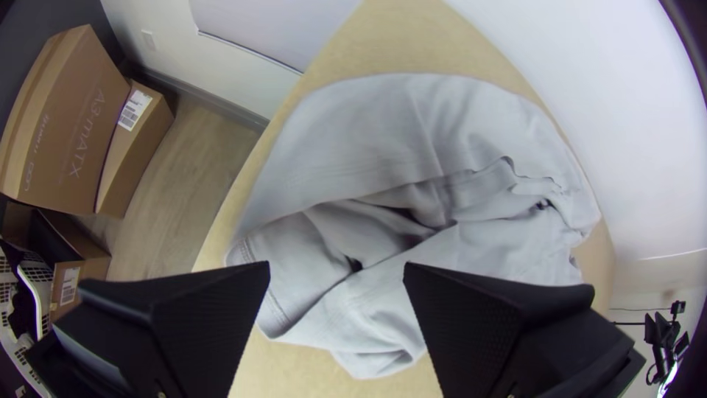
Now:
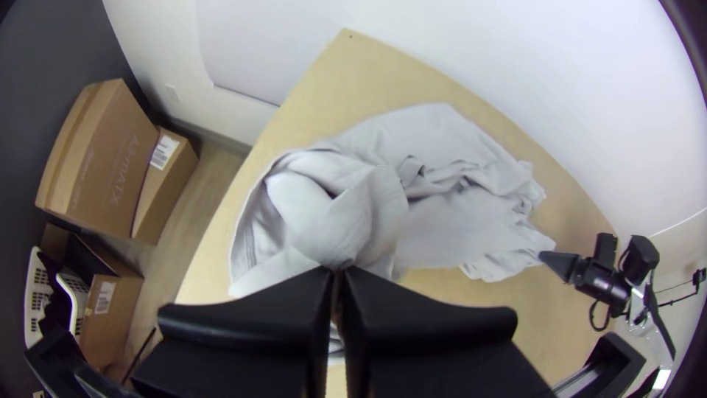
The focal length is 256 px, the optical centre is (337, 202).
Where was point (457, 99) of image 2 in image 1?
[522, 94]
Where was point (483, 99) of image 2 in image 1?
[539, 98]
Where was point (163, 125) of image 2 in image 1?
[136, 78]
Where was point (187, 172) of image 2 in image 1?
[160, 132]
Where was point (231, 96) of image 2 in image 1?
[218, 44]
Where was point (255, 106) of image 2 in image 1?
[246, 58]
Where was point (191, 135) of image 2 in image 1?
[167, 90]
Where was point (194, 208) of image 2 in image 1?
[166, 174]
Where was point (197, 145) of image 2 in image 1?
[174, 101]
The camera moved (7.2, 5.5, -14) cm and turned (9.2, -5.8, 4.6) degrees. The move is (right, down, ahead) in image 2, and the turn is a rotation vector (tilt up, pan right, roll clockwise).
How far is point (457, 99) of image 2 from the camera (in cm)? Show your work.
In image 1: (522, 94)
Lens distortion: too large to triangulate
Estimated depth ≈ 42.7 cm
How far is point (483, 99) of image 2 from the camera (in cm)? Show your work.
In image 1: (539, 98)
Lens distortion: too large to triangulate
Estimated depth ≈ 46.0 cm
